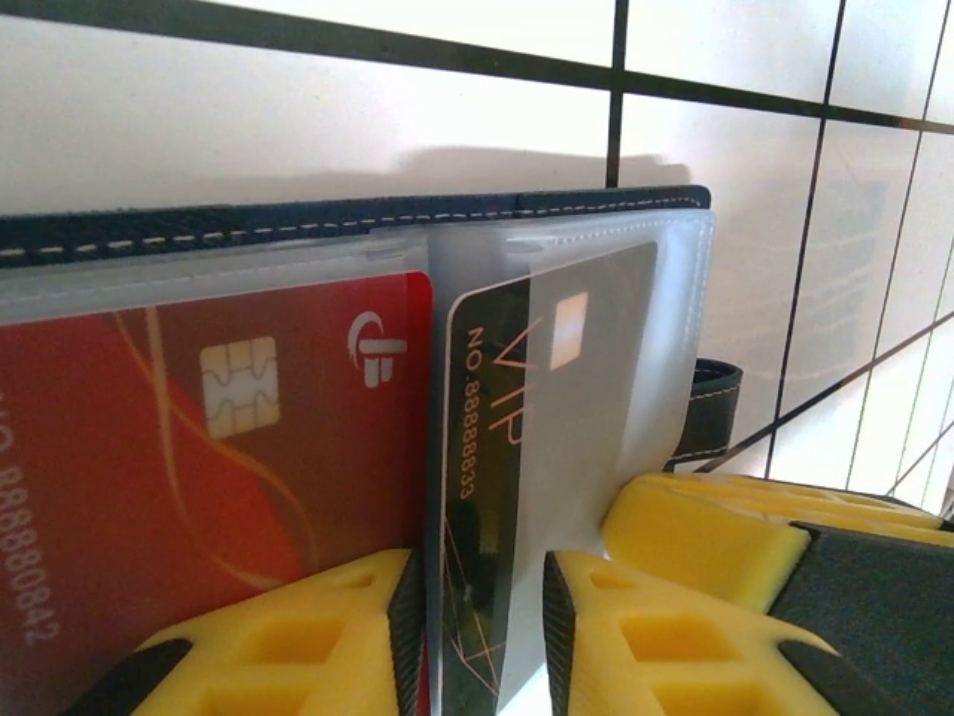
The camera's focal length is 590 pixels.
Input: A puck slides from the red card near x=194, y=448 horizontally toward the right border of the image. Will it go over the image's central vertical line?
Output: Yes
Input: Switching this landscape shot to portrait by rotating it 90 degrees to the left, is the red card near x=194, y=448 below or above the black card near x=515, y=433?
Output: Below
